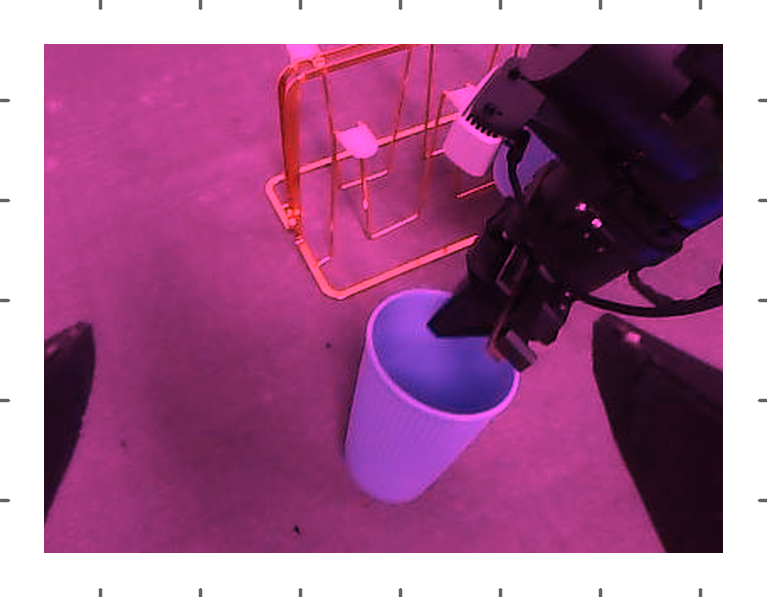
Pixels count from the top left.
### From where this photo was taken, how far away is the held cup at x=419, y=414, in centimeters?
36.6 cm

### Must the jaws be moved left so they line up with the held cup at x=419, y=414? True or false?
False

